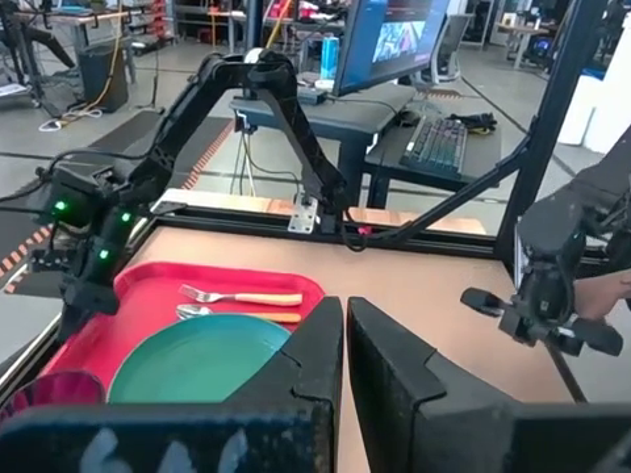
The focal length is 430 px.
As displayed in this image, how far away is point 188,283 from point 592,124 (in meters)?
4.214

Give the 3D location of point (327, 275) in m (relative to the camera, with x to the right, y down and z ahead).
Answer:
(0.023, 0.073, 0.808)

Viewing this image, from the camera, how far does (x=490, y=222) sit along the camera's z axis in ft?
3.280

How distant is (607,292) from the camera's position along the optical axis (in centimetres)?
50.8

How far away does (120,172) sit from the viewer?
1.933 ft

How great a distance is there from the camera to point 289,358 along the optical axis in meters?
0.071

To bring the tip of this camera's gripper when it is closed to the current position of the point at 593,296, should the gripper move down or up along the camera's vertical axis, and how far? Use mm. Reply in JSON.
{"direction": "down", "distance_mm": 51}

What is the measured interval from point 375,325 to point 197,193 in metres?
1.033

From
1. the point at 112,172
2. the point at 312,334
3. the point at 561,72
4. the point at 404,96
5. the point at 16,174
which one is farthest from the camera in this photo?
the point at 16,174

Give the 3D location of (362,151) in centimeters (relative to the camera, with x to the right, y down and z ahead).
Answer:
(13.0, -23.7, 119.9)

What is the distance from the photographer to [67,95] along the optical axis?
16.548 feet

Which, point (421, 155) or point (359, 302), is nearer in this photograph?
point (359, 302)

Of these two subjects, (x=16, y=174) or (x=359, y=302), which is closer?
(x=359, y=302)

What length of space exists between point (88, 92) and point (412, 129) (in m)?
4.740

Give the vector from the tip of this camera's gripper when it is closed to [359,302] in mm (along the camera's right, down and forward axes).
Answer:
(3, -4, -8)

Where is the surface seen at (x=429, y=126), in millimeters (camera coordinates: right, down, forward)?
(360, -348, 1362)

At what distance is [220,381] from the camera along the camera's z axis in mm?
550

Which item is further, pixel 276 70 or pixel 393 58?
pixel 393 58

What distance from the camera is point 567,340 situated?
0.511 m

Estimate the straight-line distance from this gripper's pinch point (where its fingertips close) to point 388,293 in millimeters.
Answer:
676

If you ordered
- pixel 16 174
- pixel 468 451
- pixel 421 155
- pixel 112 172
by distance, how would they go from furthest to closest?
1. pixel 16 174
2. pixel 421 155
3. pixel 112 172
4. pixel 468 451

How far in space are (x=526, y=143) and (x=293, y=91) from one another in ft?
1.433

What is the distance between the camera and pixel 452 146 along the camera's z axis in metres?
1.226

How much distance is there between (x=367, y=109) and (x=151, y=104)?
4504 millimetres

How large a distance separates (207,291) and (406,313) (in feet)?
1.143

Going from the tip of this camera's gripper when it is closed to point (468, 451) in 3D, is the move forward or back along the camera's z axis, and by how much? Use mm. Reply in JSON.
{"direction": "back", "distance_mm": 65}

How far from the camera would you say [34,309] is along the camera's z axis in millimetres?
1991
